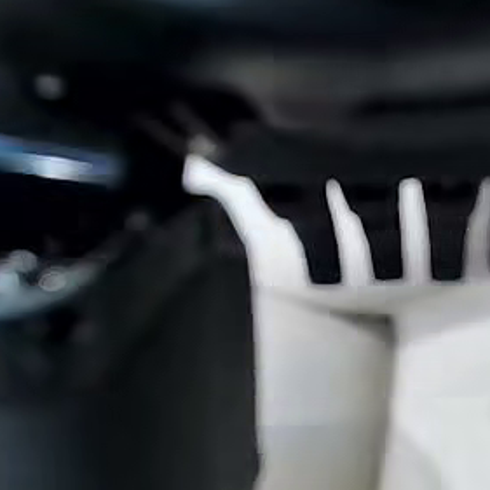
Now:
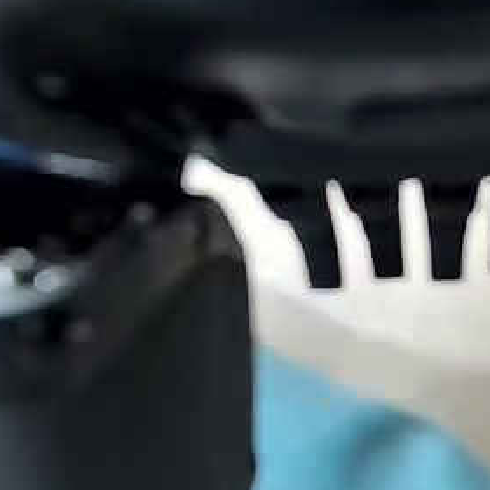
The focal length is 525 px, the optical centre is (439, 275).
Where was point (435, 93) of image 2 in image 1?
on the gripper
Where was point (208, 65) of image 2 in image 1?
on the gripper
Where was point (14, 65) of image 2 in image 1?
on the gripper
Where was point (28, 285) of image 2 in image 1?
on the gripper
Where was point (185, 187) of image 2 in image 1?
on the gripper
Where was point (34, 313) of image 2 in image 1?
on the gripper
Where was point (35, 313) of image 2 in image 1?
on the gripper
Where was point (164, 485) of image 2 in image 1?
on the gripper
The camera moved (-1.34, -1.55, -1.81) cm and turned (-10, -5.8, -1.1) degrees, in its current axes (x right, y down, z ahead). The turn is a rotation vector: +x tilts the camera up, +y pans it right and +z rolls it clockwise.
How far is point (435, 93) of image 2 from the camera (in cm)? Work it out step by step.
In image 1: it moves with the camera, so can't triangulate
Estimated depth ≈ 5.3 cm
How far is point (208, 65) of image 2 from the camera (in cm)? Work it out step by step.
In image 1: it moves with the camera, so can't triangulate
Estimated depth ≈ 4.7 cm
